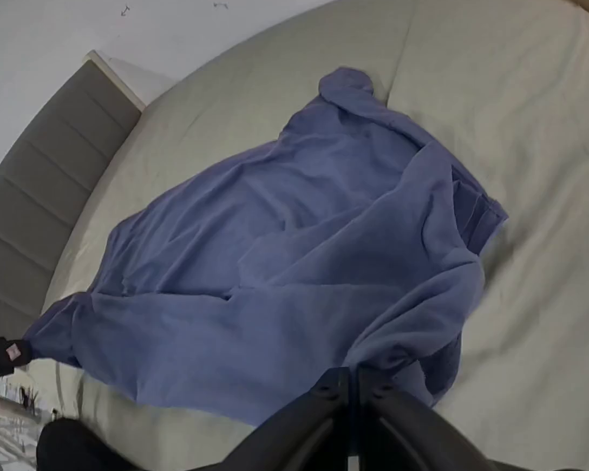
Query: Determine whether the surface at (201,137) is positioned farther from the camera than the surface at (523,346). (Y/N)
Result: Y.
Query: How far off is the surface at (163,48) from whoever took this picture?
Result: 101.9 centimetres.
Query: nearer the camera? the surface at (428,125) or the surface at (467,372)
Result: The surface at (467,372).
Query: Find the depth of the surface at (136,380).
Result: 31.1 centimetres.
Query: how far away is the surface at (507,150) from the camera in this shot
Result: 23.5 centimetres.
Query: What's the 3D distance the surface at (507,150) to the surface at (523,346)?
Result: 18.3 centimetres.
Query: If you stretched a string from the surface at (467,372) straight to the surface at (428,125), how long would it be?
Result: 25.5 centimetres.
